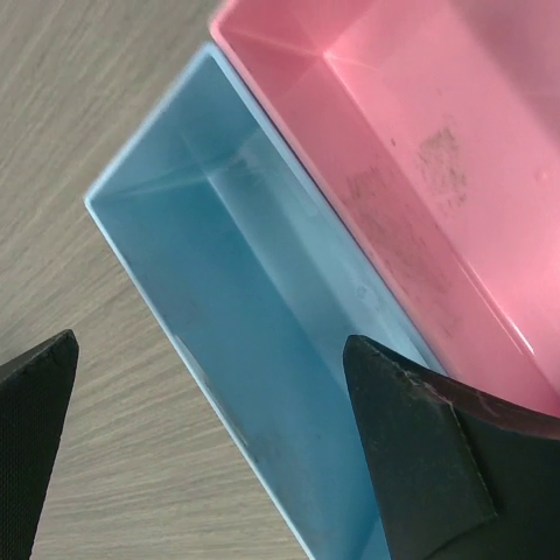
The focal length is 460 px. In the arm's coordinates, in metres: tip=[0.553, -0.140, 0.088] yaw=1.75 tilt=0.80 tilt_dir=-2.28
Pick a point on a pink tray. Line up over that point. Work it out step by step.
Pink tray: at (439, 117)
Where the gripper would land: (297, 288)
Offset right in the image ≈ 0.049 m
Offset up in the image ≈ 0.070 m
Image right, in the arm's axes = (cos(yaw), sin(yaw)) = (cos(1.75), sin(1.75)) = (-0.178, 0.984)
Image up, in the arm's axes = (-sin(yaw), cos(yaw)) = (-0.984, -0.178)
Move = offset right × image right + offset up × image up = 0.049 × (-0.178, 0.984) + 0.070 × (-0.984, -0.178) = (-0.078, 0.036) m
Goal = tip + move = (0.553, -0.140) + (-0.078, 0.036) = (0.475, -0.104) m
Length of the move = √((-0.078)² + 0.036²) = 0.086 m
Lined up before the move (within 0.02 m)? 0.086 ≥ 0.02, so no
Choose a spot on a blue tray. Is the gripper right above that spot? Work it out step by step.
Blue tray: at (252, 277)
Where the gripper would land: (297, 288)
Offset right in the image ≈ -0.015 m
Offset up in the image ≈ 0.006 m
Image right, in the arm's axes = (cos(yaw), sin(yaw)) = (cos(1.75), sin(1.75)) = (-0.178, 0.984)
Image up, in the arm's axes = (-sin(yaw), cos(yaw)) = (-0.984, -0.178)
Move = offset right × image right + offset up × image up = -0.015 × (-0.178, 0.984) + 0.006 × (-0.984, -0.178) = (-0.003, -0.016) m
Goal = tip + move = (0.553, -0.140) + (-0.003, -0.016) = (0.550, -0.156) m
Length of the move = √((-0.003)² + (-0.016)²) = 0.016 m
Lined up (within 0.02 m)? 0.016 < 0.02, so yes
